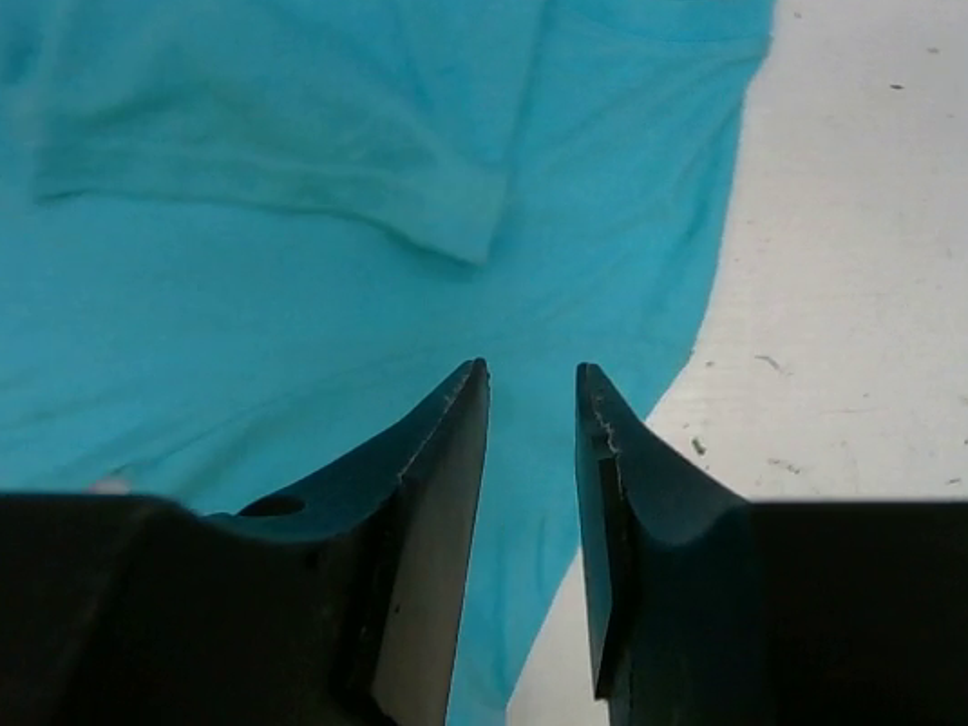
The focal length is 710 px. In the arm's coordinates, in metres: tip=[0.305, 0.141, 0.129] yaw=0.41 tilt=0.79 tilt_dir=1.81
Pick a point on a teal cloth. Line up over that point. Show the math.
Teal cloth: at (344, 127)
Going straight down, the gripper lands at: (489, 313)
Offset right in the picture ≈ -0.050 m
Offset up in the picture ≈ 0.065 m
Picture right, in the arm's axes = (cos(yaw), sin(yaw)) = (cos(0.41), sin(0.41)) = (0.917, 0.399)
Picture up, in the arm's axes = (-sin(yaw), cos(yaw)) = (-0.399, 0.917)
Move = offset right × picture right + offset up × picture up = -0.050 × (0.917, 0.399) + 0.065 × (-0.399, 0.917) = (-0.072, 0.040) m
Goal = tip + move = (0.305, 0.141) + (-0.072, 0.040) = (0.233, 0.181) m
Length of the move = √((-0.072)² + 0.040²) = 0.082 m
Lined up to begin with (within 0.02 m)? 0.082 ≥ 0.02, so no
